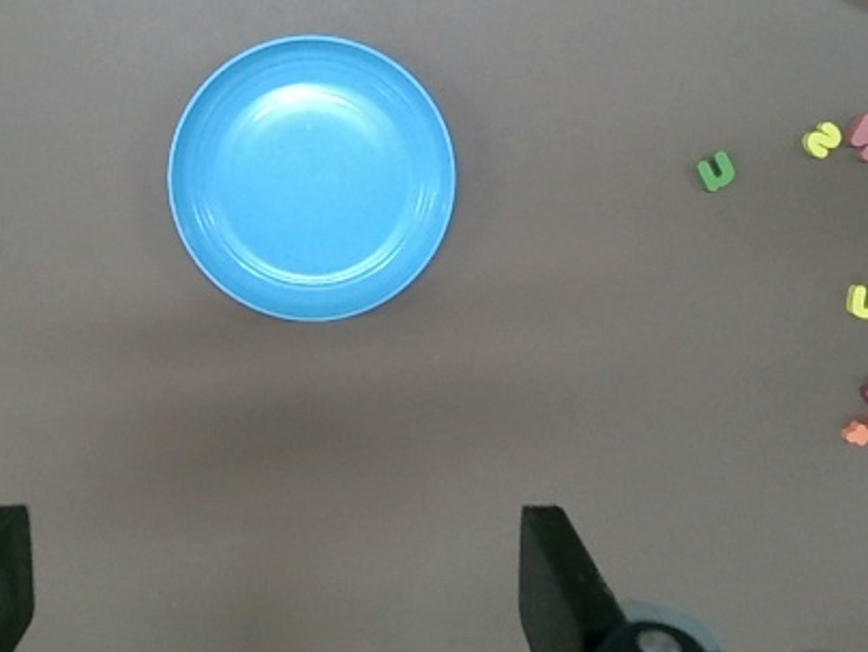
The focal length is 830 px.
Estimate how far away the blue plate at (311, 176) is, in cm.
57.9
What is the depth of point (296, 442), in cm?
62.0
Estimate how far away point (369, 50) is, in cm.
56.3
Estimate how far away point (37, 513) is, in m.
0.622
